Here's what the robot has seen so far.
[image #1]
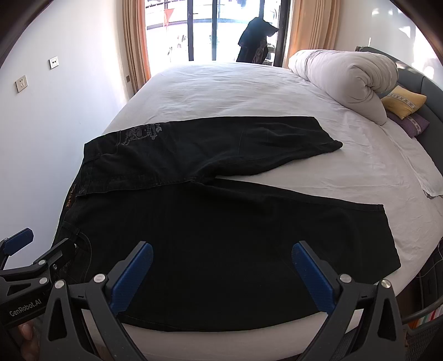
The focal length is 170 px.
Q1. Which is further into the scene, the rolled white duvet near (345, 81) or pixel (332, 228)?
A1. the rolled white duvet near (345, 81)

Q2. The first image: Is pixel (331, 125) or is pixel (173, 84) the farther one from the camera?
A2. pixel (173, 84)

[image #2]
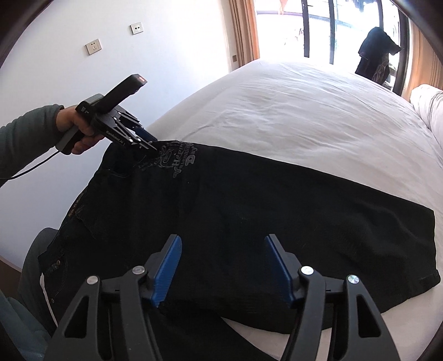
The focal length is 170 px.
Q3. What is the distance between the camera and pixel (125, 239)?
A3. 212 millimetres

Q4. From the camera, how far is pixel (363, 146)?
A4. 260 millimetres

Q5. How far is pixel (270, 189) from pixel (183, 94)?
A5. 1397 millimetres

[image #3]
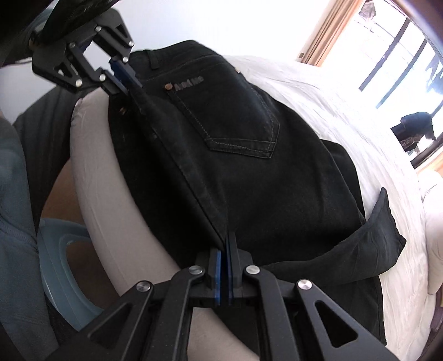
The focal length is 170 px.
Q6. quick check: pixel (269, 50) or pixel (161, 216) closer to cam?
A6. pixel (161, 216)

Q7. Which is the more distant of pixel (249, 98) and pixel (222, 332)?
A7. pixel (249, 98)

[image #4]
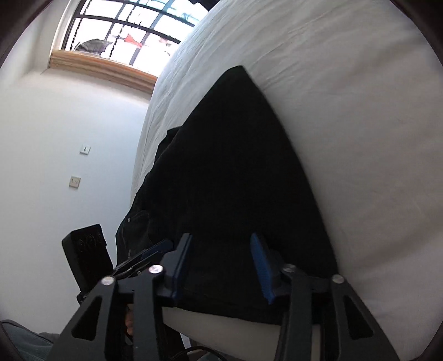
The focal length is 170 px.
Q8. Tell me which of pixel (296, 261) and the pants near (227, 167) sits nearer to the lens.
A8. pixel (296, 261)

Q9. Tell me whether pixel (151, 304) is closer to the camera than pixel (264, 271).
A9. yes

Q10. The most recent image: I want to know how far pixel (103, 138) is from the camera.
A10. 1191 millimetres

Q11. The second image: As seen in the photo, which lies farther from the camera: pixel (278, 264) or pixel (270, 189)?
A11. pixel (270, 189)

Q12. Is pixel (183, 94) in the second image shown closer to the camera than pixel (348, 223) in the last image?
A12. no

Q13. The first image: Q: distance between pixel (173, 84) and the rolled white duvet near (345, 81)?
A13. 880 millimetres

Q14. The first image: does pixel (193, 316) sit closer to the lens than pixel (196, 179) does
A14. yes

